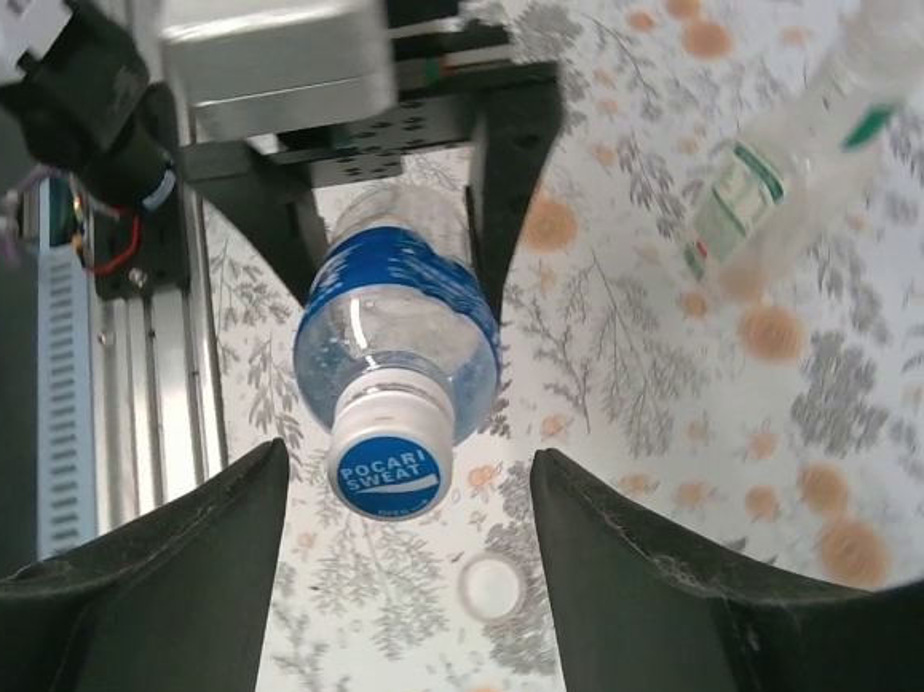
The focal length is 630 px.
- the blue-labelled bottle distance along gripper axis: 3 centimeters.
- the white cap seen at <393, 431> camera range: 14 centimeters.
